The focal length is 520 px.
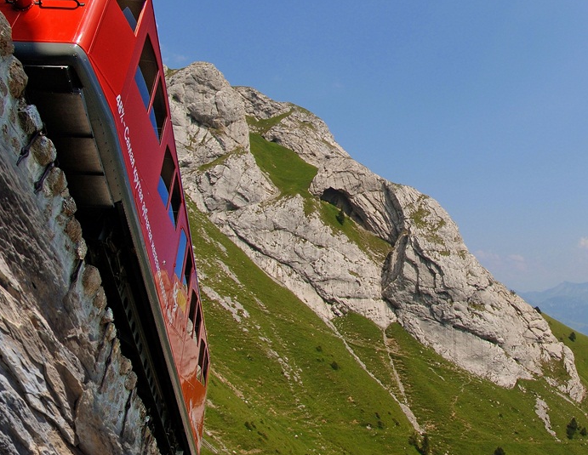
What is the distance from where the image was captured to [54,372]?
335 inches

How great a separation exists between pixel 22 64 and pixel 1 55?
2.77 feet

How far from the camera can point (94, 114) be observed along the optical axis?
8468 millimetres

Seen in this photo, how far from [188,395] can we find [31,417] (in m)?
10.0

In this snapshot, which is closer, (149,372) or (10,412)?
(10,412)

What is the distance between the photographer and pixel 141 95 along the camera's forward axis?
10002 mm

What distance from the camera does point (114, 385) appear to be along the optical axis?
11175 mm

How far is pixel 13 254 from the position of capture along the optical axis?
760cm

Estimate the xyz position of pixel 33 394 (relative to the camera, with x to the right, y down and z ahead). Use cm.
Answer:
(-381, 241, 770)

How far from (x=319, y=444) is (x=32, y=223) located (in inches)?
2906

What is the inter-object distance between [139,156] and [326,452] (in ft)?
235

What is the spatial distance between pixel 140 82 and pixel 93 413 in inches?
251

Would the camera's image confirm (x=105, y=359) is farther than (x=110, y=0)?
Yes

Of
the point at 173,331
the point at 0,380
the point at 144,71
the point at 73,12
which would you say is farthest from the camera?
the point at 173,331

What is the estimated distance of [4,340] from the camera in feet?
23.3

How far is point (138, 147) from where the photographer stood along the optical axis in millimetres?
9858

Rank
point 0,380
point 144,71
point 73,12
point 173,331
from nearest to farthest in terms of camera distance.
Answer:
point 0,380 → point 73,12 → point 144,71 → point 173,331

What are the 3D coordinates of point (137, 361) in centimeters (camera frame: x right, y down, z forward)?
(-409, 344, 1370)

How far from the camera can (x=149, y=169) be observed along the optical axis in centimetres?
1071

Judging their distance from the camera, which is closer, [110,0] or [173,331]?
[110,0]

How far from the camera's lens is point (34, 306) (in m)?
8.08

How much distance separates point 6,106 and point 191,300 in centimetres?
1043

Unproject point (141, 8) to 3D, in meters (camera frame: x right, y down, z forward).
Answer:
(-3.12, -4.51, 10.35)
